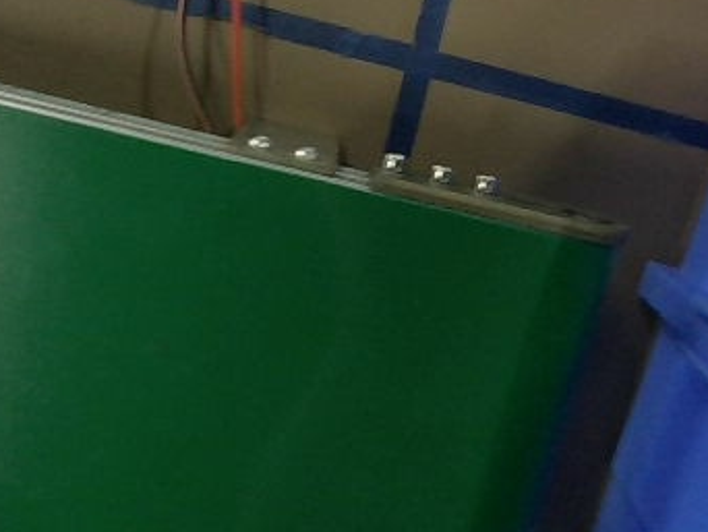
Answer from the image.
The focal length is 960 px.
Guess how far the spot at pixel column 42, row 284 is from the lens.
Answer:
From the viewpoint of this photo, the spot at pixel column 42, row 284 is 29.5 cm away.
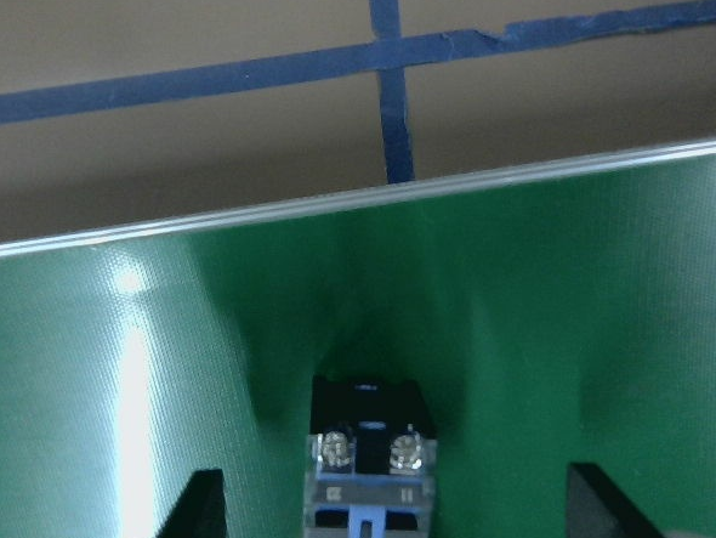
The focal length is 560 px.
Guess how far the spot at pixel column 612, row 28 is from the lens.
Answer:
From the viewpoint of this photo, the spot at pixel column 612, row 28 is 20.3 cm away.
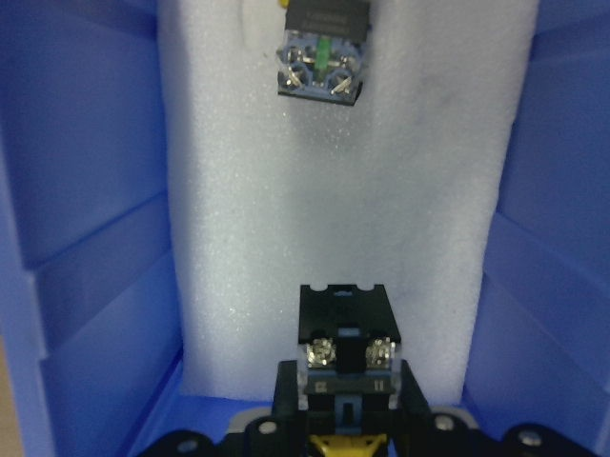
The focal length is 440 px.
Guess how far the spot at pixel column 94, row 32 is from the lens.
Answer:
From the viewpoint of this photo, the spot at pixel column 94, row 32 is 15.8 cm away.
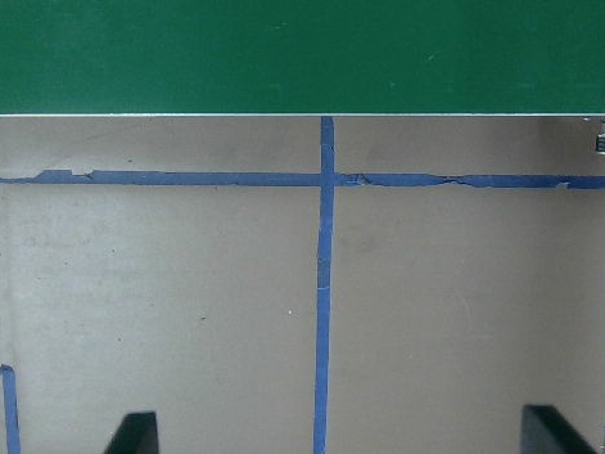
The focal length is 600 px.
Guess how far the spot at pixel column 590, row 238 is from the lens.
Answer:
From the viewpoint of this photo, the spot at pixel column 590, row 238 is 46.3 cm away.
